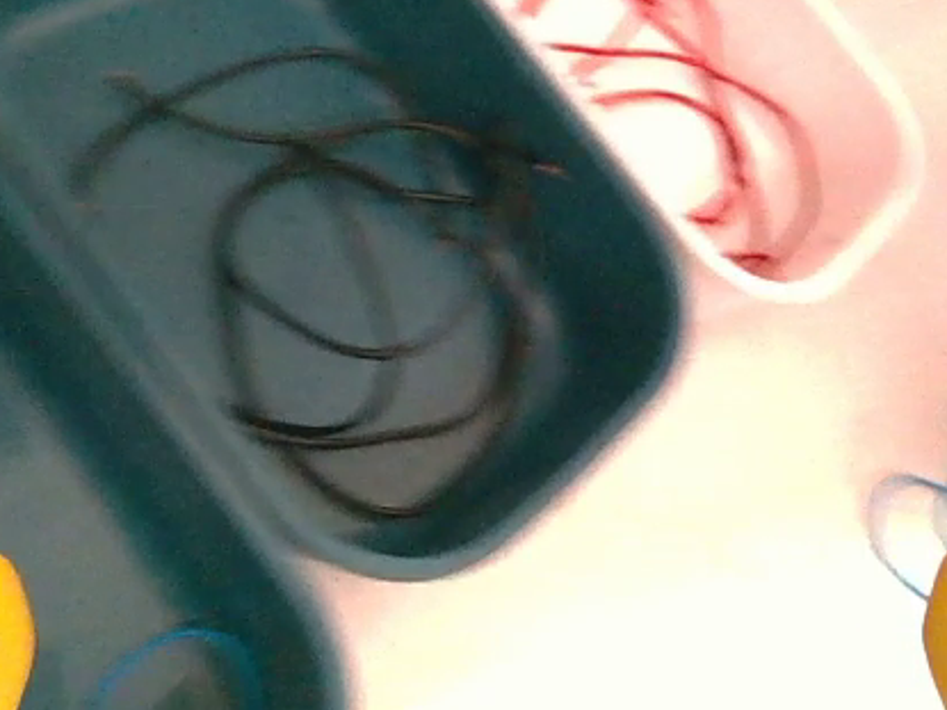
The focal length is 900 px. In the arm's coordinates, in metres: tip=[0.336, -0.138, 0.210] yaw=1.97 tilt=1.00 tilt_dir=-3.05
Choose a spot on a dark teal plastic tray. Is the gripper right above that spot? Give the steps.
Dark teal plastic tray: at (30, 448)
Where the gripper would land: (187, 686)
Error right in the picture ≈ -0.051 m
Error up in the picture ≈ 0.061 m
Picture right, in the arm's axes = (cos(yaw), sin(yaw)) = (cos(1.97), sin(1.97)) = (-0.389, 0.921)
Picture up, in the arm's axes = (-sin(yaw), cos(yaw)) = (-0.921, -0.389)
Move = error right × picture right + error up × picture up = -0.051 × (-0.389, 0.921) + 0.061 × (-0.921, -0.389) = (-0.036, -0.071) m
Goal = tip + move = (0.336, -0.138) + (-0.036, -0.071) = (0.300, -0.209) m
Distance to move = √((-0.036)² + (-0.071)²) = 0.080 m
Lined up (within 0.02 m)? 0.080 ≥ 0.02, so no
